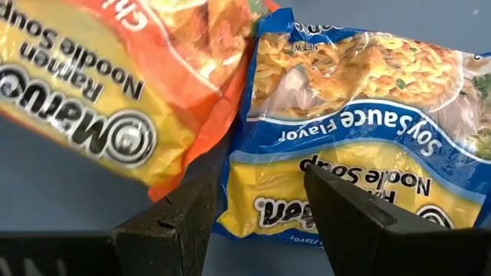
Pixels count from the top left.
With the gripper as reference, the orange maruchan packet near [115, 91] sits to the left.
In the left-right direction, the soy sauce flavor packet near [360, 138] is displaced from the claw by four centimetres right.
